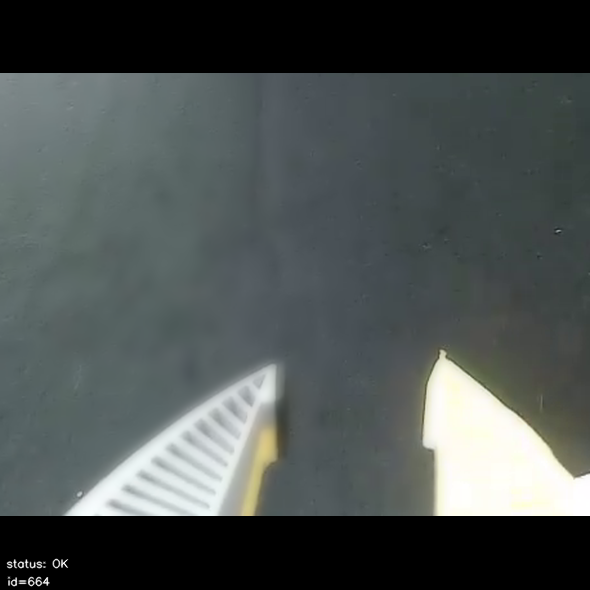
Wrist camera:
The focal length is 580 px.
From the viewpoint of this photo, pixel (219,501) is 9.0 cm away.
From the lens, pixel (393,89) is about 33.0 cm away.
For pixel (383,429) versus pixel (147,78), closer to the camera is pixel (383,429).
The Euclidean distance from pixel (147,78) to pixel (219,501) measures 36.7 cm.
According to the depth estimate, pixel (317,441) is 23.6 cm from the camera.
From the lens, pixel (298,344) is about 26.2 cm away.
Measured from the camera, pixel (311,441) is 23.7 cm away.
